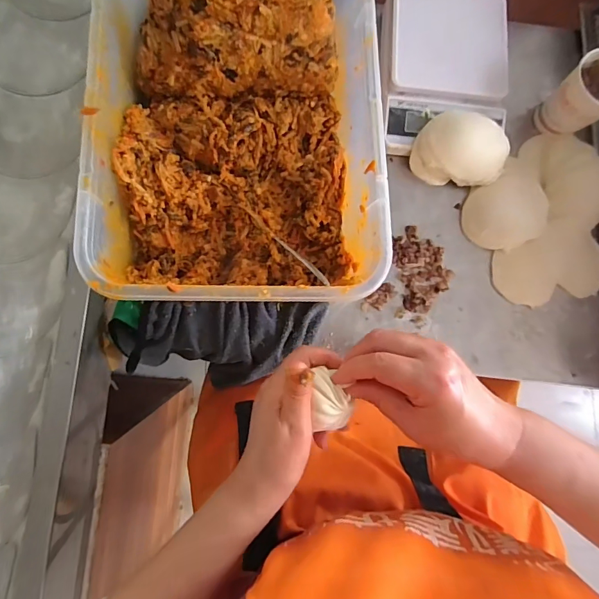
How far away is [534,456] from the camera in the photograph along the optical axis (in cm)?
30.5

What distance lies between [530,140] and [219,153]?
411 mm

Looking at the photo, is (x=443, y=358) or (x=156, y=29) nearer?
(x=443, y=358)

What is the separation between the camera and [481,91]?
497 mm

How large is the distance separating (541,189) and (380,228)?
11.05 inches

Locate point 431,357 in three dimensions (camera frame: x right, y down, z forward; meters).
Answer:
(0.093, 0.040, 0.294)

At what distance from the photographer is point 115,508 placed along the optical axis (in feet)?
1.722

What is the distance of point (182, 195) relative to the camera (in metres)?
0.392

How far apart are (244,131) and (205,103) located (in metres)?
0.057

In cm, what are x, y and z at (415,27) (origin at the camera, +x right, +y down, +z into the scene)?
(14.3, -34.2, 48.6)

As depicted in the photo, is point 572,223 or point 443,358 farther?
point 572,223

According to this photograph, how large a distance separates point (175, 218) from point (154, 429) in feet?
1.516

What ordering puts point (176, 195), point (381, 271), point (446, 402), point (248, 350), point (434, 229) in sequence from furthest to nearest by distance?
1. point (434, 229)
2. point (248, 350)
3. point (176, 195)
4. point (381, 271)
5. point (446, 402)

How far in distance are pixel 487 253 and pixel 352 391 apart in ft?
0.965

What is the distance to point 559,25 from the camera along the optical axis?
57.6 centimetres

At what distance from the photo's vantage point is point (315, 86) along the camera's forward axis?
1.443ft

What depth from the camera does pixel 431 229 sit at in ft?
1.637

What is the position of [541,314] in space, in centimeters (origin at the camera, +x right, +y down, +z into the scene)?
(29.2, 1.6, 50.5)

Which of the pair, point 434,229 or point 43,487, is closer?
point 43,487

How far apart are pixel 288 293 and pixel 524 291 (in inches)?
13.05

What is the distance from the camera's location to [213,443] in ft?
1.498

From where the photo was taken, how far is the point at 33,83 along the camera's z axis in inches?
16.27

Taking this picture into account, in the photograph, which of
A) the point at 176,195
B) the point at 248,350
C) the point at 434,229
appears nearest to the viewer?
the point at 176,195
